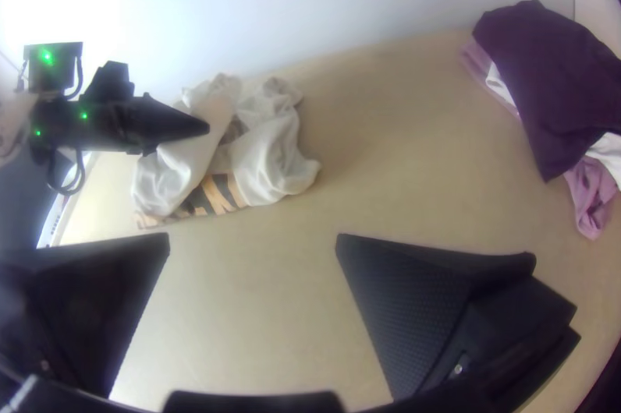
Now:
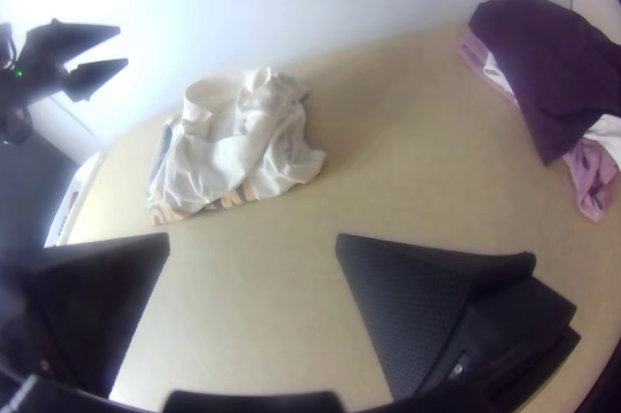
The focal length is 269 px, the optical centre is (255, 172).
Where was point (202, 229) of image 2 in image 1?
[196, 233]
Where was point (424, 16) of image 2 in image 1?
[423, 20]
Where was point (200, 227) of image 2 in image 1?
[194, 231]
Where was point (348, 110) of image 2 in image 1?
[344, 117]
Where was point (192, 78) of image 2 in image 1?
[185, 78]
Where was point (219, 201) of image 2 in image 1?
[211, 207]
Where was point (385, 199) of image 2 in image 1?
[380, 211]
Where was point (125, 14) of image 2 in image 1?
[119, 13]
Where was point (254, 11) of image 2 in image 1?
[249, 11]
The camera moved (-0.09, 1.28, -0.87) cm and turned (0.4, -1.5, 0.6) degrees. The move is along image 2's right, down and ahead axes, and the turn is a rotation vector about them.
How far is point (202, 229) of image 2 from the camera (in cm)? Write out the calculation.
Match in image 1: (196, 233)
Lens distortion: small
With the camera's turn undone = (196, 233) rotated by (-0.4, 1.5, -0.6) degrees = (204, 235)
Shift in y = 235 - 229 = 6 px, too small to triangulate
Depth: about 38.6 cm
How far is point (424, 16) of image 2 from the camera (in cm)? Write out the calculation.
Match in image 1: (423, 20)
Lens distortion: too large to triangulate
Depth: about 41.6 cm
